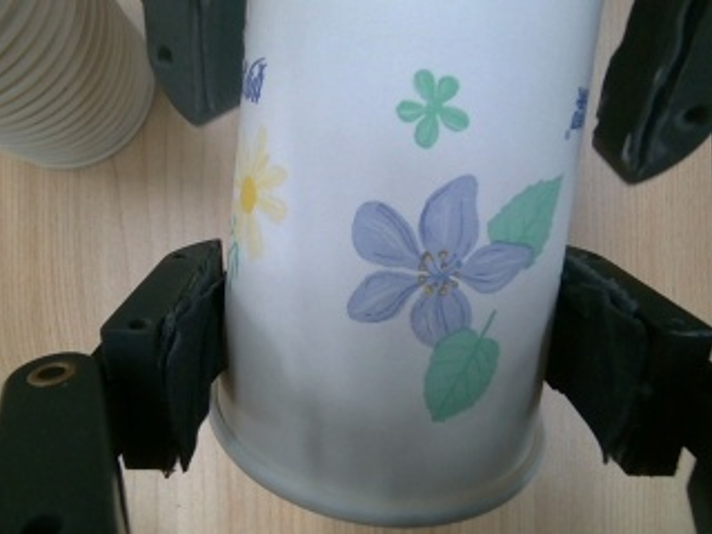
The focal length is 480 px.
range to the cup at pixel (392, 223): 6.7 centimetres
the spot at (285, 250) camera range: 7.1 centimetres
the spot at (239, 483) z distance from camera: 19.4 centimetres
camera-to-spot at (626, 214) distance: 20.9 centimetres
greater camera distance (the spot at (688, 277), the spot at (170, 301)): the spot at (688, 277)
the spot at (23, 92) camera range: 13.0 centimetres
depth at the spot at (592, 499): 20.4 centimetres
